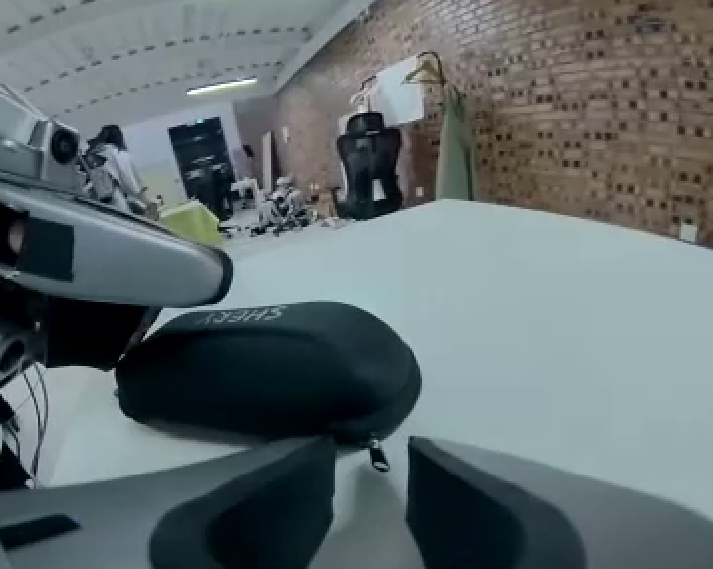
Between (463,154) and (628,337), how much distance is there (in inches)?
81.84

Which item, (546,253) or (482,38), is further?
(482,38)

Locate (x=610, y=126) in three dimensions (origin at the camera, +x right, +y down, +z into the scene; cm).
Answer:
(144.1, -91.8, 130.3)

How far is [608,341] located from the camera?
0.166m

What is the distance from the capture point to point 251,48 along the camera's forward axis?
13.220 ft

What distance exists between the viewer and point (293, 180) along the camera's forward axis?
652.8cm

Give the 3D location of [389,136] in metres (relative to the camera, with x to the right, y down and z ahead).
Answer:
(0.242, -1.108, 2.118)

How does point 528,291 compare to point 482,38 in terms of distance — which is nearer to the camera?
point 528,291

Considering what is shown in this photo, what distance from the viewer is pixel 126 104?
4.181 m

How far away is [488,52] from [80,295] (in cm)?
260.1

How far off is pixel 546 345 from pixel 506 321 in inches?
1.47

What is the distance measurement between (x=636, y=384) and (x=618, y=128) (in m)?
1.974

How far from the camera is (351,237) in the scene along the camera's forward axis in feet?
1.530

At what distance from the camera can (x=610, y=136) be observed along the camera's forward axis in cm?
132.6

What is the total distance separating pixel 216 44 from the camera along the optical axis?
354.3cm

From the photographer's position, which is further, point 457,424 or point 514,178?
point 514,178

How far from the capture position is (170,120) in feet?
15.419

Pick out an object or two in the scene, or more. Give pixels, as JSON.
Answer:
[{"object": "case", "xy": [267, 369]}]
